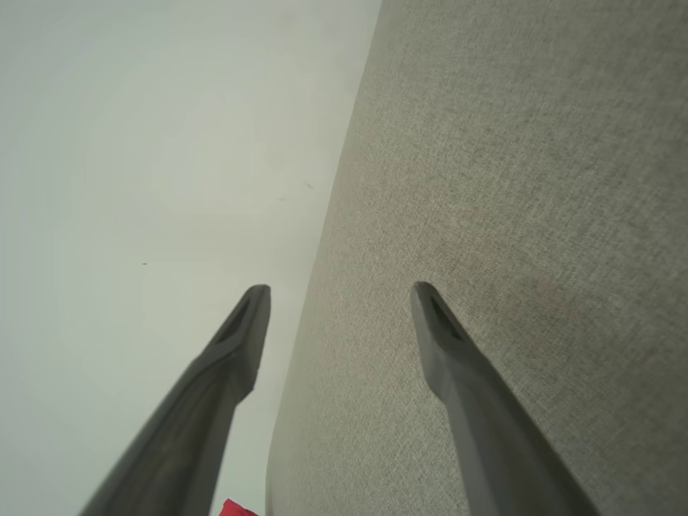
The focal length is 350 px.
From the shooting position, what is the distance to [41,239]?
531 millimetres

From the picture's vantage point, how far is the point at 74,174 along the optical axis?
0.50 metres

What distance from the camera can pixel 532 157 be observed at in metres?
0.13

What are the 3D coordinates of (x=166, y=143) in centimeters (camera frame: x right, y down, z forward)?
(-24.5, -15.7, 50.2)

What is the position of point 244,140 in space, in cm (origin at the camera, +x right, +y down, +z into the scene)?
(-14.2, -16.7, 51.7)

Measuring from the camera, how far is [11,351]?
24.00 inches

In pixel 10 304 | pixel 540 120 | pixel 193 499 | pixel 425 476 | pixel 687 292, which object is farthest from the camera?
pixel 10 304

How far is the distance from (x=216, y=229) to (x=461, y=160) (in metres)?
0.48

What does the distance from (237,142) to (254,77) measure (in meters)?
0.09

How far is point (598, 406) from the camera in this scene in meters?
0.10

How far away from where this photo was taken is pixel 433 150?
18.7 centimetres

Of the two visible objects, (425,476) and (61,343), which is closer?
(425,476)

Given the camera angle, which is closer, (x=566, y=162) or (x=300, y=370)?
(x=566, y=162)

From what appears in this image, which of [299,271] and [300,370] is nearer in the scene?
[300,370]

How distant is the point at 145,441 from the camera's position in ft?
0.20

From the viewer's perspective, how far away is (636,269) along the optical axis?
0.09 m

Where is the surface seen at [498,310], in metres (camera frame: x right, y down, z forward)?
(0.061, 0.021, 0.135)

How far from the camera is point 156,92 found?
471 millimetres

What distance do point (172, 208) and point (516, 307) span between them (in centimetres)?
53.8

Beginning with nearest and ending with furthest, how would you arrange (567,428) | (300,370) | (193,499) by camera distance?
(193,499), (567,428), (300,370)

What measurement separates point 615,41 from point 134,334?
2.430ft

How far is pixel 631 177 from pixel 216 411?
0.13 meters

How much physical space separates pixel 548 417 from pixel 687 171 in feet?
0.27
